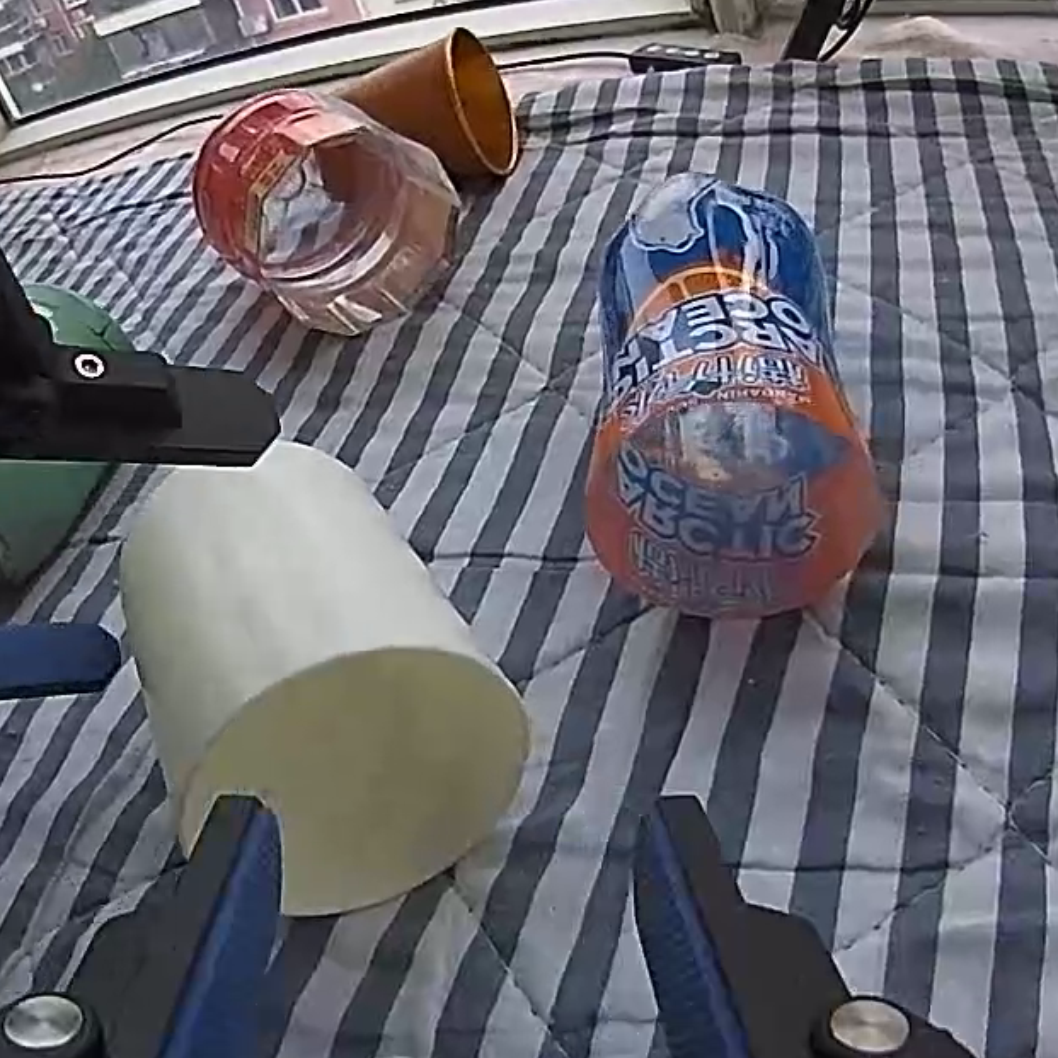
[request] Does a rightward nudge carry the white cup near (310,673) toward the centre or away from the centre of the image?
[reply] Toward the centre
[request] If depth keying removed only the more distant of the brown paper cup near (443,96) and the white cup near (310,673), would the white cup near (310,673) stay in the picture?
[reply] Yes
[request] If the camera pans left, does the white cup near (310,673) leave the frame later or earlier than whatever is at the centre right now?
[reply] Later
